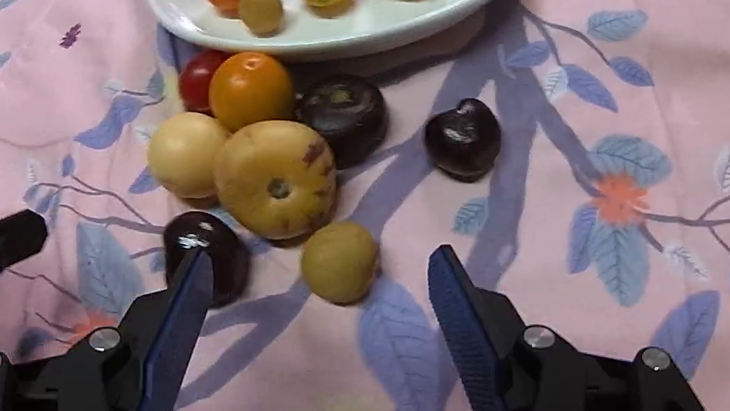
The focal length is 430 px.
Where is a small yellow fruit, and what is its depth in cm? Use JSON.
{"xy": [338, 261], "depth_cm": 14.0}
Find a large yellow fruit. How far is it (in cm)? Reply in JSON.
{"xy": [274, 177], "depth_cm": 15.0}
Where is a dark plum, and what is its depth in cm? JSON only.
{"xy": [225, 257], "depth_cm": 14.7}
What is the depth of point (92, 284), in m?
0.171
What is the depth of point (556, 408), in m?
0.053
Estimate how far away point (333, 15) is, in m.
0.238
